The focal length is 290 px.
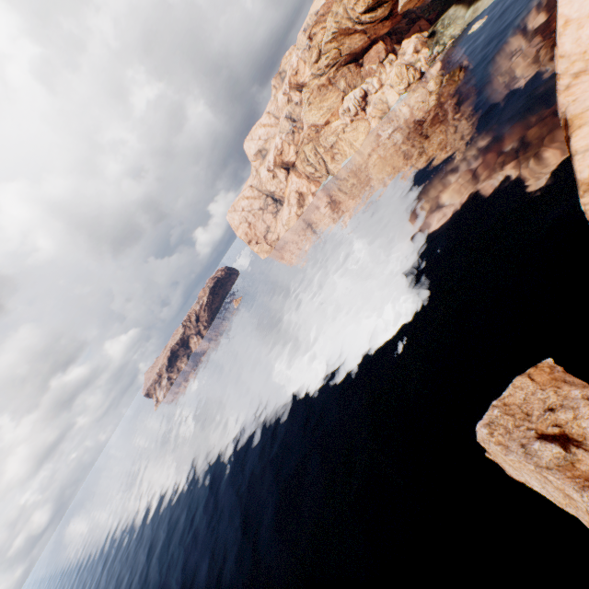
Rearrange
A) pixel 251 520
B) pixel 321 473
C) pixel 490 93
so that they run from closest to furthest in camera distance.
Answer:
pixel 321 473 → pixel 251 520 → pixel 490 93

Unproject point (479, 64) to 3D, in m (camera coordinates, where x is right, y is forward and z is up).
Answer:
(39.40, 62.88, 49.02)

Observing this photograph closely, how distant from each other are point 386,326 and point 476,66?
209 ft

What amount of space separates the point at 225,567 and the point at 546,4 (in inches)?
4241

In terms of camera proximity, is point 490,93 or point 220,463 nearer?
point 490,93

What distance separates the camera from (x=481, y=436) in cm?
2277

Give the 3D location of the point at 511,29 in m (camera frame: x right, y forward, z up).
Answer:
(43.56, 59.19, 53.18)

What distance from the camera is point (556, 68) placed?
61.1 feet

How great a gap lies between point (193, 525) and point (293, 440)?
3237cm

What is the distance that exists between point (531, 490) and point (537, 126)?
42454mm

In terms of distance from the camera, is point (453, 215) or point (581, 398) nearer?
point (581, 398)

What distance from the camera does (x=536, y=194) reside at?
107 feet

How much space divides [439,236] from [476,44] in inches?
2446

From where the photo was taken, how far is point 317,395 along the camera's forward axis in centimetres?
4653

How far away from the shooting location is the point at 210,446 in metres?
72.8

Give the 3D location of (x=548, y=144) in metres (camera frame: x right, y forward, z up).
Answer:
(30.19, 35.06, 17.91)

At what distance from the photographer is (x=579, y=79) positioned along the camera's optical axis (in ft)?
58.8

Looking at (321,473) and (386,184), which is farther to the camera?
(386,184)

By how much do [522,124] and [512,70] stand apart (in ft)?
61.8

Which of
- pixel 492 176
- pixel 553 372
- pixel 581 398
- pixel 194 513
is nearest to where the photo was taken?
pixel 581 398

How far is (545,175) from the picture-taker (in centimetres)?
3294

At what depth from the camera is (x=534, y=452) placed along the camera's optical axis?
19.4 metres

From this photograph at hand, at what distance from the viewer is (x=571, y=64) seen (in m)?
17.8
